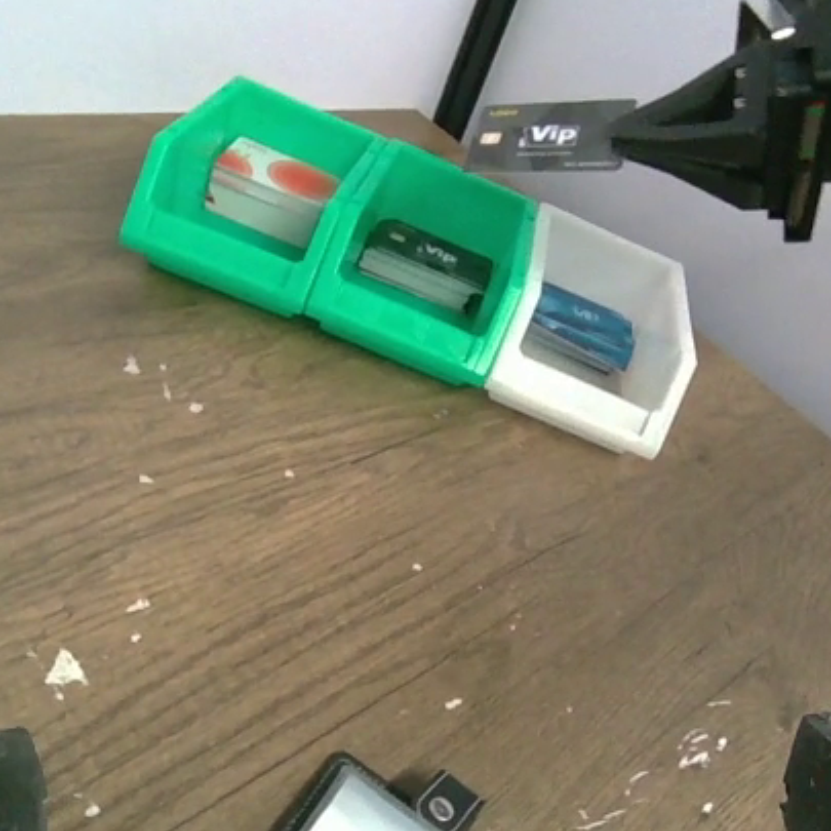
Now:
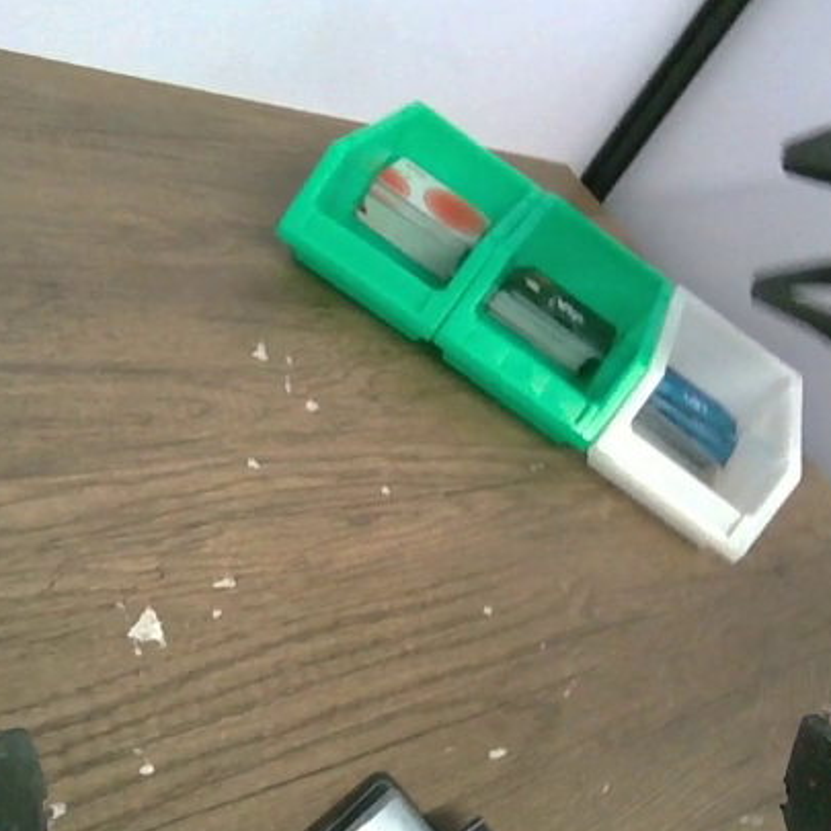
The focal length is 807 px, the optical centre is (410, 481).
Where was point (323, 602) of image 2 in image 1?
[245, 599]
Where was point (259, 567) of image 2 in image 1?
[172, 581]
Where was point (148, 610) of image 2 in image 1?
[62, 652]
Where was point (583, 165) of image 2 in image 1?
[433, 106]
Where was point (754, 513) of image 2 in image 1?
[660, 408]
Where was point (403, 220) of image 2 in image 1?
[252, 200]
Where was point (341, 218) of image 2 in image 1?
[186, 212]
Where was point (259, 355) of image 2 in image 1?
[131, 370]
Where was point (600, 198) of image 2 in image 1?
[457, 135]
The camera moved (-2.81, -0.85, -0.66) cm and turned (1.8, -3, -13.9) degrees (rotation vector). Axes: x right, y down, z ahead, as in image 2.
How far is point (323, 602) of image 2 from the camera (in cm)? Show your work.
Same point in image 1: (245, 599)
Lens distortion: small
With the camera's turn undone = (245, 599) rotated by (-1.8, 3, 13.9) degrees = (261, 586)
Disparity in x = 261 − 323 = -62 px
Pixels from centre = 261 − 410 = -149 px
Depth = (focal length × move right − pixels from centre × move ahead) ÷ disparity = (807 × (-2.81) − (-149) × (-0.66)) ÷ (-62) = (-2267.67 − 98.34) ÷ (-62) = -2366.01 ÷ (-62) = 38.2 cm
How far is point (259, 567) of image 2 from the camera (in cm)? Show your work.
Same point in image 1: (172, 581)
Lens distortion: small
With the camera's turn undone = (172, 581) rotated by (-1.8, 3, 13.9) degrees = (196, 550)
Disparity in x = 196 − 259 = -63 px
Pixels from centre = 196 − 410 = -214 px
Depth = (focal length × move right − pixels from centre × move ahead) ÷ disparity = (807 × (-2.81) − (-214) × (-0.66)) ÷ (-63) = (-2267.67 − 141.24) ÷ (-63) = -2408.91 ÷ (-63) = 38.2 cm
